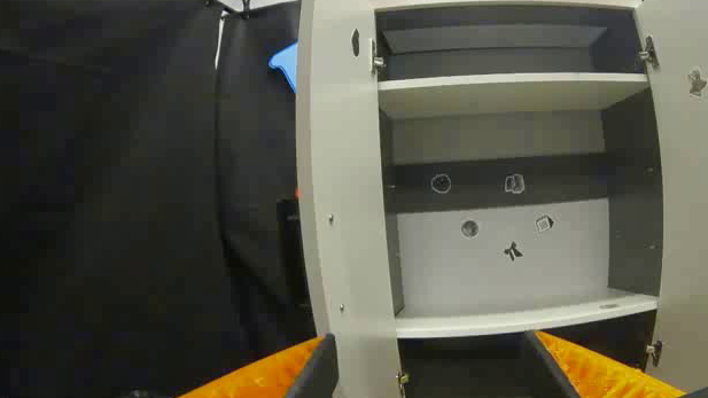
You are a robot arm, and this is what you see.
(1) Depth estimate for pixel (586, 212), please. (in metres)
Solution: Pixel (586, 212) sits about 0.697 m away.
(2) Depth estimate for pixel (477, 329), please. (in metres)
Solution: Pixel (477, 329) sits about 0.496 m away.
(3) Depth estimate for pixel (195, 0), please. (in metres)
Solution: Pixel (195, 0) sits about 0.946 m away.
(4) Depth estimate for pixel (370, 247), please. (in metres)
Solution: Pixel (370, 247) sits about 0.448 m away.
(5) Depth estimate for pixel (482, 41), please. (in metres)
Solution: Pixel (482, 41) sits about 0.679 m away.
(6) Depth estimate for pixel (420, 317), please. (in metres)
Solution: Pixel (420, 317) sits about 0.636 m away.
